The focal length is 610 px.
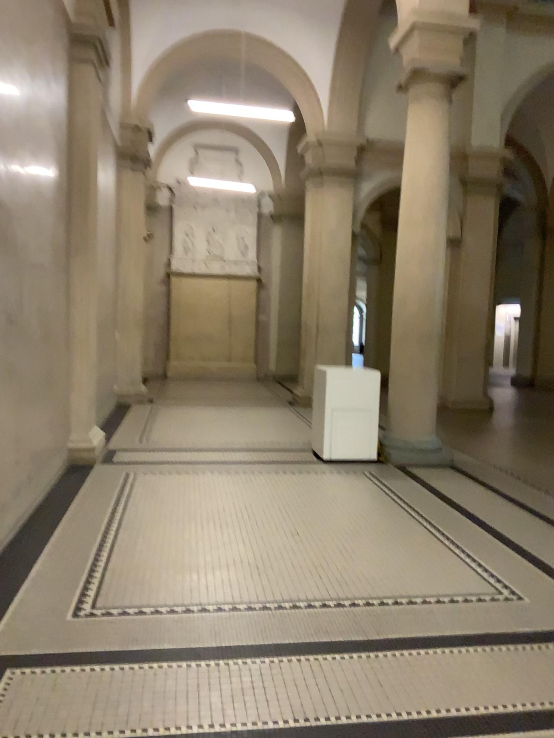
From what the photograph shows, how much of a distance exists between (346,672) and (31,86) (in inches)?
154

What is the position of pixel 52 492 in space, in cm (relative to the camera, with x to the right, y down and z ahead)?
(-183, 102, 496)

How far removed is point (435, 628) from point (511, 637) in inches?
13.8

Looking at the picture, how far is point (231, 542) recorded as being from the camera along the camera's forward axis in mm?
4062

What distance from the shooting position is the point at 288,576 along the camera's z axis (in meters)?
3.56

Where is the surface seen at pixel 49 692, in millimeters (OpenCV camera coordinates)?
(-898, 1276, 2400)

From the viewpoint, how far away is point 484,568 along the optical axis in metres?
3.78

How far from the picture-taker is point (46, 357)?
4844 millimetres

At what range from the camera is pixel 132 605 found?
10.3 ft

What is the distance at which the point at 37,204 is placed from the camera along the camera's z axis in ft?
14.1

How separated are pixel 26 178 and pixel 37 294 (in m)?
0.85

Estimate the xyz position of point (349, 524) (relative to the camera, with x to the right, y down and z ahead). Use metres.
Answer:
(0.52, 1.15, 4.47)

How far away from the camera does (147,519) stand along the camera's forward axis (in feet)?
14.5

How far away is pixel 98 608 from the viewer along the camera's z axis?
10.2 feet

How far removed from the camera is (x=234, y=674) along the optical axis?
8.43 feet

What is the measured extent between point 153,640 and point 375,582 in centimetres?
134

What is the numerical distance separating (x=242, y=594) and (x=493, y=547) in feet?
5.97
